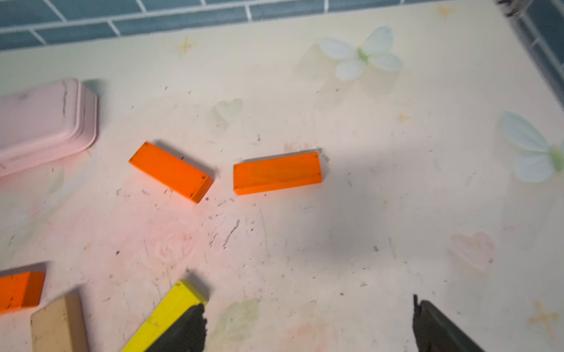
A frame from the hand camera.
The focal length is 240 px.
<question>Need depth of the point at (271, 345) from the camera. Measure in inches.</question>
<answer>7.7 in, roughly.</answer>
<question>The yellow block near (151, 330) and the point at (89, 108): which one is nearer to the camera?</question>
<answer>That would be the yellow block near (151, 330).</answer>
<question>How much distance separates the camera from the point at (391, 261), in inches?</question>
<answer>Roughly 8.2 in.</answer>
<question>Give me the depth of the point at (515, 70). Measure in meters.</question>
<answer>Its depth is about 0.273 m.</answer>
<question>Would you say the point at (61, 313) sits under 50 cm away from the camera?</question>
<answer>Yep.</answer>
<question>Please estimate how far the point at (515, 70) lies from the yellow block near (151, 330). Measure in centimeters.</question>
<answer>Best guess: 47.2 cm.</answer>
